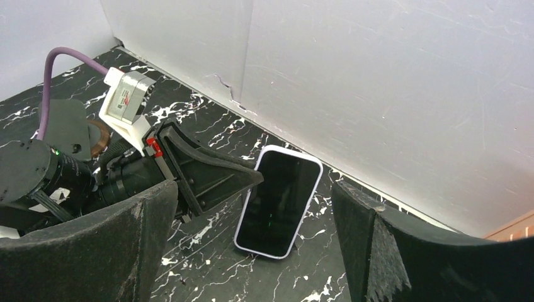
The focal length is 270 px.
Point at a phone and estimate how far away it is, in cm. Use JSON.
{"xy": [277, 201], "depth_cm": 33.3}
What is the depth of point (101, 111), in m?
0.235
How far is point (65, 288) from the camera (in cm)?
6.5
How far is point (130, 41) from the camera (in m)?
0.649
